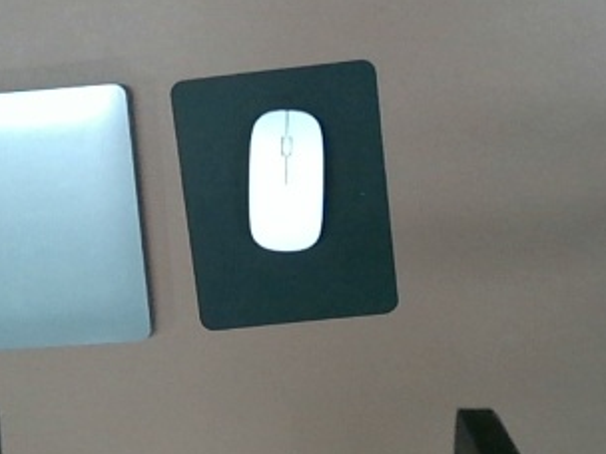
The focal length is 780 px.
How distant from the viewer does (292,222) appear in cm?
62.0

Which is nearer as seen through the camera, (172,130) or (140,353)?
(172,130)

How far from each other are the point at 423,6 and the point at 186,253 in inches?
10.88

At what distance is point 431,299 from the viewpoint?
652 mm

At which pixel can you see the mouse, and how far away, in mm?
(288, 180), 610 mm

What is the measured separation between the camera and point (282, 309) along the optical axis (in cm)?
65.1

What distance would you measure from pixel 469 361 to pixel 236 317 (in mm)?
198

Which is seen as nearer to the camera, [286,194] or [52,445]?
[286,194]

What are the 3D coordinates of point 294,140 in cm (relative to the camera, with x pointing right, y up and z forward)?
(-0.8, 6.9, 60.5)

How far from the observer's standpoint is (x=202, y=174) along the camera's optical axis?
62.5 cm

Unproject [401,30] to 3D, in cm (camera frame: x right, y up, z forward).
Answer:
(7.8, 15.6, 60.4)

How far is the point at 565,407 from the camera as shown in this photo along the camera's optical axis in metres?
0.674

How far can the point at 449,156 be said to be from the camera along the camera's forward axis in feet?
2.054

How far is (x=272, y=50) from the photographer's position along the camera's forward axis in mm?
605

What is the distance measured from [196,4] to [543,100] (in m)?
0.287

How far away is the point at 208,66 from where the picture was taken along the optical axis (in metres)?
0.607

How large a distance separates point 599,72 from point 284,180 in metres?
0.265
